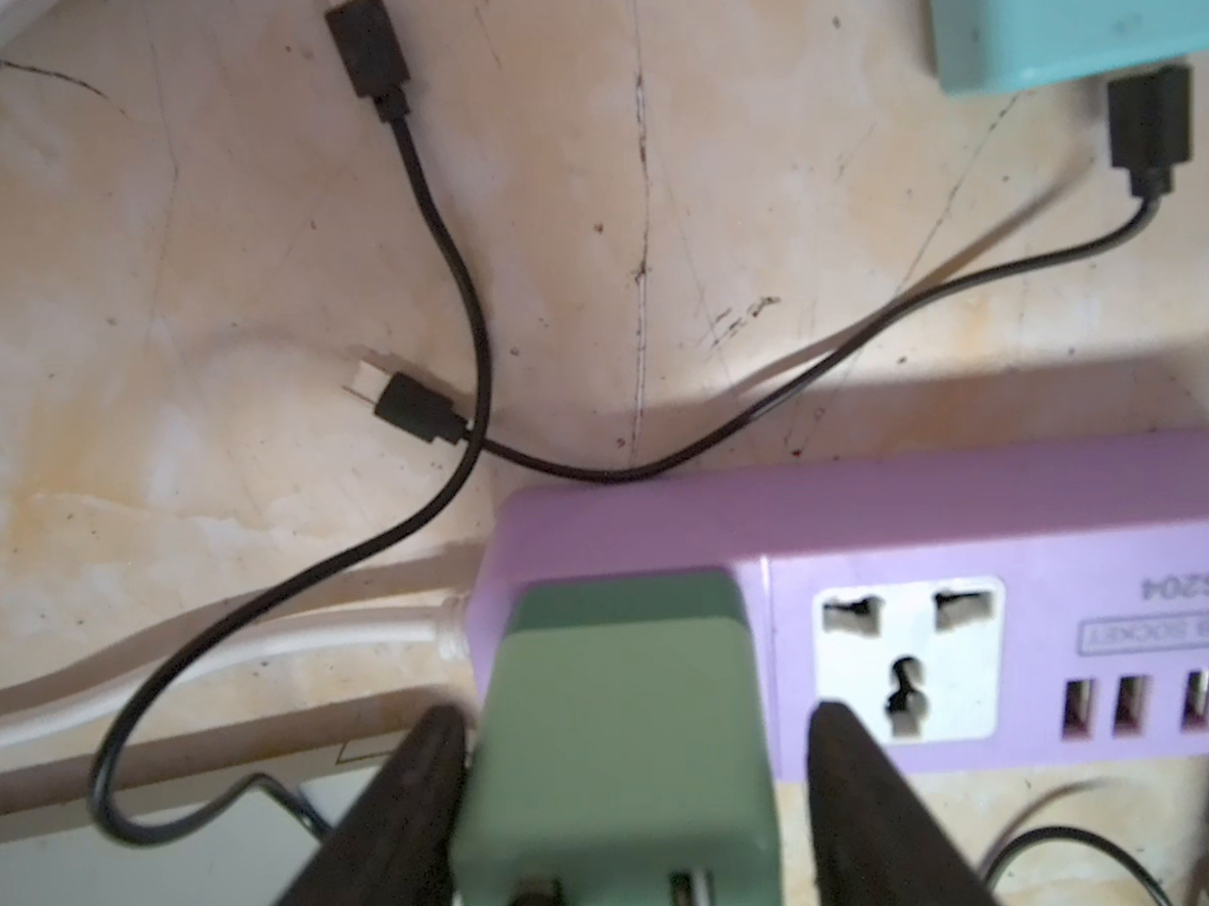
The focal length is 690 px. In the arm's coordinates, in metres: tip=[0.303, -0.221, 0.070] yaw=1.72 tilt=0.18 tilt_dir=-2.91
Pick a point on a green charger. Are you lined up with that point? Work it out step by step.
Green charger: pixel (616, 819)
Where the gripper would land: (628, 741)
Gap right in the picture ≈ -0.001 m
Gap up in the picture ≈ 0.003 m
Picture right, in the arm's axes = (cos(yaw), sin(yaw)) = (cos(1.72), sin(1.72)) = (-0.149, 0.989)
Picture up, in the arm's axes = (-sin(yaw), cos(yaw)) = (-0.989, -0.149)
Move = gap right * picture right + gap up * picture up = -0.001 * (-0.149, 0.989) + 0.003 * (-0.989, -0.149) = (-0.003, -0.001) m
Target = tip + move = (0.303, -0.221) + (-0.003, -0.001) = (0.300, -0.222) m
Length of the move = sqrt((-0.003)^2 + (-0.001)^2) = 0.003 m
Lined up (within 0.02 m)? 0.003 < 0.02, so yes
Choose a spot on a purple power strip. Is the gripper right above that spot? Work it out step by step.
Purple power strip: pixel (1020, 521)
Where the gripper would land: (628, 741)
Gap right in the picture ≈ 0.069 m
Gap up in the picture ≈ 0.013 m
Picture right, in the arm's axes = (cos(yaw), sin(yaw)) = (cos(1.72), sin(1.72)) = (-0.149, 0.989)
Picture up, in the arm's axes = (-sin(yaw), cos(yaw)) = (-0.989, -0.149)
Move = gap right * picture right + gap up * picture up = 0.069 * (-0.149, 0.989) + 0.013 * (-0.989, -0.149) = (-0.023, 0.066) m
Target = tip + move = (0.303, -0.221) + (-0.023, 0.066) = (0.280, -0.155) m
Length of the move = sqrt((-0.023)^2 + 0.066^2) = 0.070 m
Lined up (within 0.02 m)? 0.070 >= 0.02, so no
